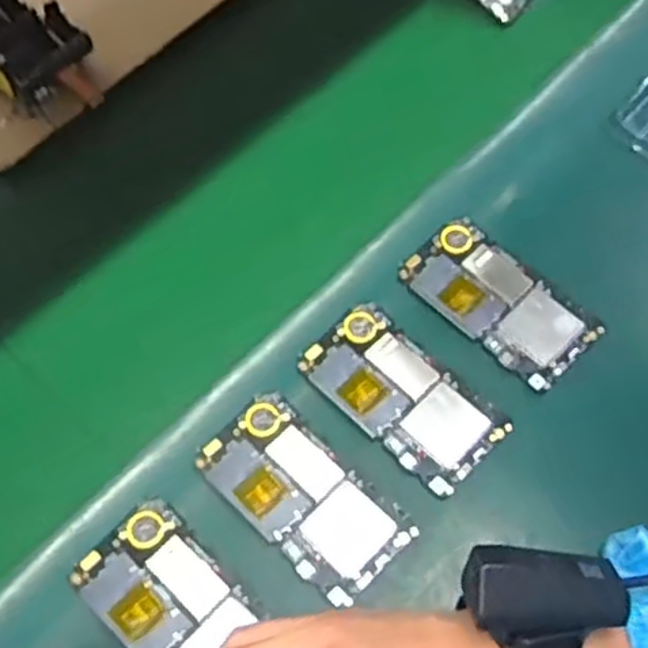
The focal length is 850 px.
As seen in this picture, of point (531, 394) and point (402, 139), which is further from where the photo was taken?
point (402, 139)

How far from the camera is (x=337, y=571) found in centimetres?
46.7

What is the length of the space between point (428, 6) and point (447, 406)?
13.21 inches

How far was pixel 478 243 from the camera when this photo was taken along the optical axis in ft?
1.852

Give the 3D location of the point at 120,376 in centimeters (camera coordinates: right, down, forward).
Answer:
(-16.0, 4.2, 67.6)

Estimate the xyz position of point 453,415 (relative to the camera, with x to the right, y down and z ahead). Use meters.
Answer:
(0.078, 0.055, 0.510)

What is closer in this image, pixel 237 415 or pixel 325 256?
pixel 237 415

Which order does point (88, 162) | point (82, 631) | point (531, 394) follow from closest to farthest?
1. point (82, 631)
2. point (531, 394)
3. point (88, 162)

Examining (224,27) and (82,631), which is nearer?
(82,631)

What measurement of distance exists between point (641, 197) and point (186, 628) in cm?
41.4

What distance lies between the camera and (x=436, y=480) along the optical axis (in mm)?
492

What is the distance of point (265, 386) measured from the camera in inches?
20.53

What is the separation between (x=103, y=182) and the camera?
0.661m

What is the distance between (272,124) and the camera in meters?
0.679

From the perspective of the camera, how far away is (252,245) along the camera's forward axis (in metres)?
0.693

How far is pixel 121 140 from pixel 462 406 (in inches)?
13.40

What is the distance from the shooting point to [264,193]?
0.689 m

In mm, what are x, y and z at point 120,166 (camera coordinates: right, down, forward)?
(-156, -120, 664)

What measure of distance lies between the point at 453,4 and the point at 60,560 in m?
0.496

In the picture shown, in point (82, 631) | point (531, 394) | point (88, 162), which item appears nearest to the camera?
point (82, 631)

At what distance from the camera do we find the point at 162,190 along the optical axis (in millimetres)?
673

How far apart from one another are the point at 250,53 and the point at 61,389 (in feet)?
0.993

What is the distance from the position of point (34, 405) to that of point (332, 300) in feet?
0.893
